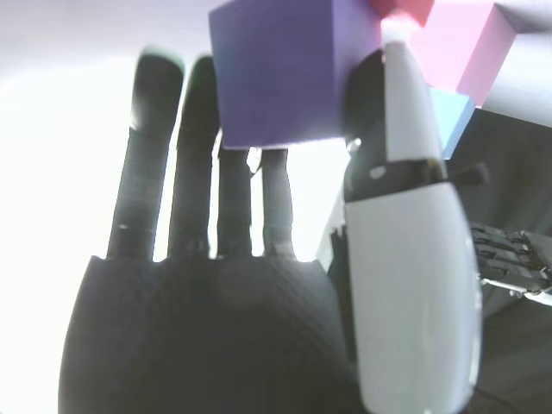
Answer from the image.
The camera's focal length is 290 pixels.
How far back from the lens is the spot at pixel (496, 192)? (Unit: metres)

0.807 metres

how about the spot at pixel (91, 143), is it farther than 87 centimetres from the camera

no

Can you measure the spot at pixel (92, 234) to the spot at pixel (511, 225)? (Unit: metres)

0.996 metres

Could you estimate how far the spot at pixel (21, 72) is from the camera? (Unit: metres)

0.322 metres

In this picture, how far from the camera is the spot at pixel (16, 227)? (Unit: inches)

15.1 inches

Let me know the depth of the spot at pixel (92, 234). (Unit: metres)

0.451 metres

